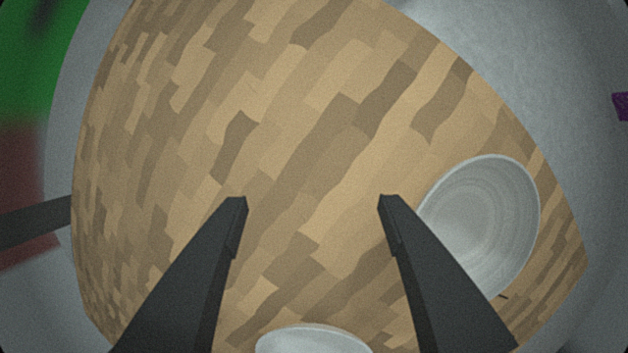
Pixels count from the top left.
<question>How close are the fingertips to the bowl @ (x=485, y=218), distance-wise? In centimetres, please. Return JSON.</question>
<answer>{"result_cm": 23.9}</answer>
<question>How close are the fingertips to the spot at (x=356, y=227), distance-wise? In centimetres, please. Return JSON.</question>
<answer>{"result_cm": 15.3}</answer>
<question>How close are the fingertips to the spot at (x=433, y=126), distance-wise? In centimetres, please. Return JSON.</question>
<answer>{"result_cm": 18.0}</answer>
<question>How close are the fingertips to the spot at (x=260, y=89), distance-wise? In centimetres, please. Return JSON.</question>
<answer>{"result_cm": 18.0}</answer>
